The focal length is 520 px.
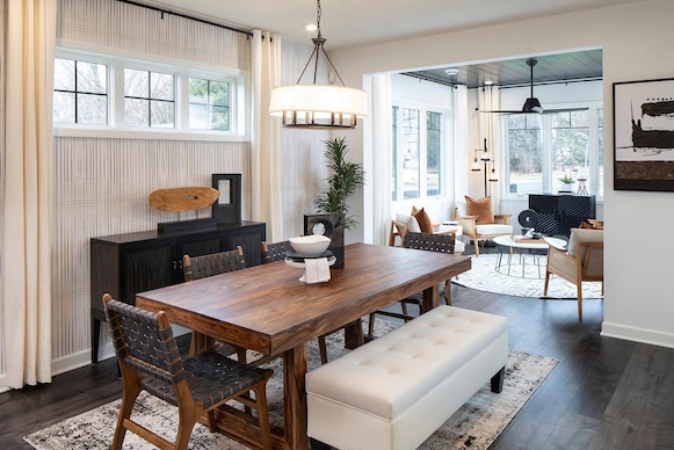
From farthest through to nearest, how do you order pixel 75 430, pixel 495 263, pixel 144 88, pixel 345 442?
pixel 495 263 > pixel 144 88 > pixel 75 430 > pixel 345 442

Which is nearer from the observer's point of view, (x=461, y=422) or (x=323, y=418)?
(x=323, y=418)

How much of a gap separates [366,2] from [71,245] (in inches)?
113

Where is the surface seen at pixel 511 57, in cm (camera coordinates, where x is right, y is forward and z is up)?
(159, 478, 153)

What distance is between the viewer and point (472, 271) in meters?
6.93

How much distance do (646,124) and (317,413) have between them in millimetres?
3451

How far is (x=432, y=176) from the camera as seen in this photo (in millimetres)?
8907

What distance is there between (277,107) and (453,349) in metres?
1.64

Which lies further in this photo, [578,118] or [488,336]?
[578,118]

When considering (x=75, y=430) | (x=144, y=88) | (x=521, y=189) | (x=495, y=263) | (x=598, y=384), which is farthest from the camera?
(x=521, y=189)

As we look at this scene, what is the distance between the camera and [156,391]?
2.27 meters

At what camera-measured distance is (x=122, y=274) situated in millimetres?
3593

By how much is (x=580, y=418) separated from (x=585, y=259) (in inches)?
89.0

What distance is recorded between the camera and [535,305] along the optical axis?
5270mm

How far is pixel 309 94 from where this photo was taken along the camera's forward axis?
2914mm

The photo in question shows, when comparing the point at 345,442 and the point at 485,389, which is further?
the point at 485,389

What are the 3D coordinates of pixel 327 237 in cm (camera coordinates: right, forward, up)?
(-6, 330, -8)

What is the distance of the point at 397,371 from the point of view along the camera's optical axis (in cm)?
239

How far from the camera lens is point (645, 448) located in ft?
8.56

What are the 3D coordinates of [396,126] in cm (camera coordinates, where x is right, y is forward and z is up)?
(90, 795, 148)

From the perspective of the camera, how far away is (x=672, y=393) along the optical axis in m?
3.24

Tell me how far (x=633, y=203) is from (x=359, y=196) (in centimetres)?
277

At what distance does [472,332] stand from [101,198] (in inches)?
111
